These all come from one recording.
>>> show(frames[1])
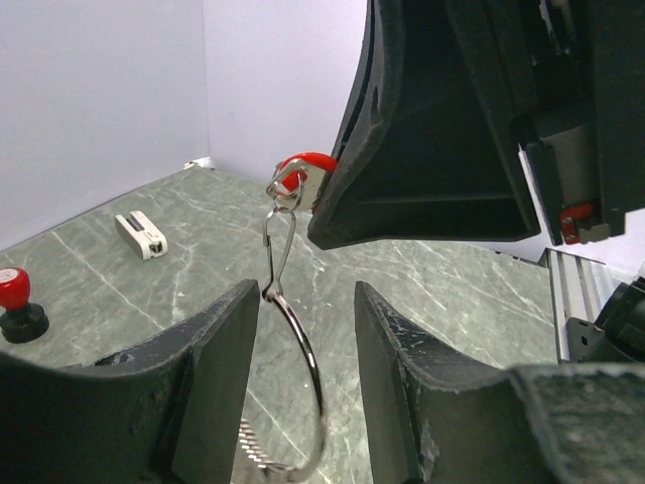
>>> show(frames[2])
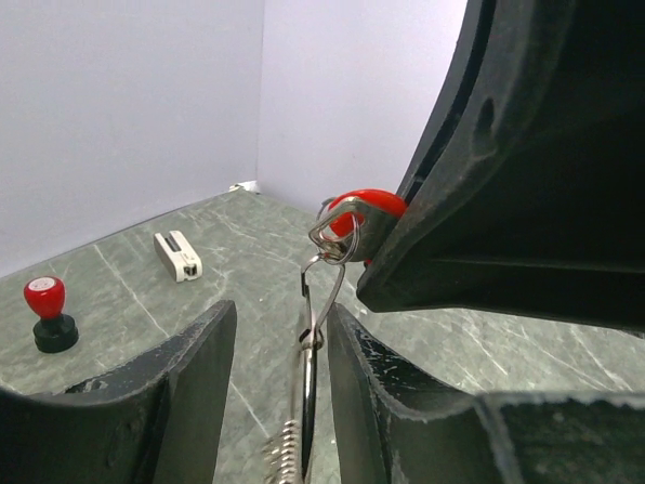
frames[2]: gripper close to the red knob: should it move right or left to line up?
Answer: left
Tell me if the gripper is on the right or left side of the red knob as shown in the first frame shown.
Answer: right
